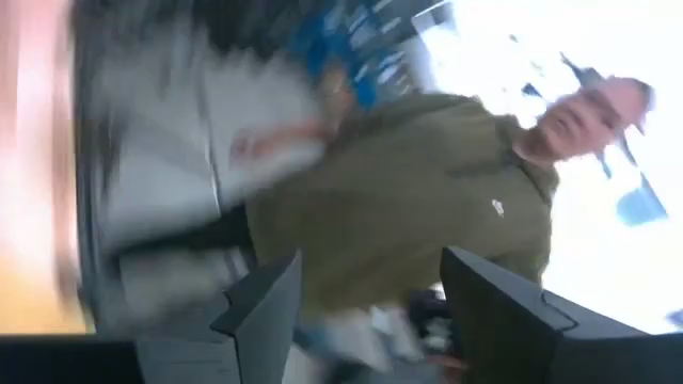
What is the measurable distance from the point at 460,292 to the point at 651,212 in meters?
2.84

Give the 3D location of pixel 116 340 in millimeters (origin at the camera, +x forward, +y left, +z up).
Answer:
(35, 23, -15)

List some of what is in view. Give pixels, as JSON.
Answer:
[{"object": "olive shirt", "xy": [428, 203]}]

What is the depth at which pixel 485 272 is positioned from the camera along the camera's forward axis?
0.08 meters

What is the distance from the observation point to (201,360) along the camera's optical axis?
0.04 meters

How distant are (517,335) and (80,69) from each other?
50.0 centimetres

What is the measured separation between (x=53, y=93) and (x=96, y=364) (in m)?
0.43

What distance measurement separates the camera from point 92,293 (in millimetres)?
320

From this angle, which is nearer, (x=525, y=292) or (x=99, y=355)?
(x=99, y=355)

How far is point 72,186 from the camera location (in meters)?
0.34

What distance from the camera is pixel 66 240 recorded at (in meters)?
0.31

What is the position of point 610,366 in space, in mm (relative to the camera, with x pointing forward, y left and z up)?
(48, -38, -24)

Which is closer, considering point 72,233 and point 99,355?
point 99,355

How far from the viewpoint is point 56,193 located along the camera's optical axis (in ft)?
1.05

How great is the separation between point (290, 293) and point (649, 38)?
2.93m

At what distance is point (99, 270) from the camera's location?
0.33 meters

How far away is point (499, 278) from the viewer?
8.0cm

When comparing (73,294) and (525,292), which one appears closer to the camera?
(525,292)
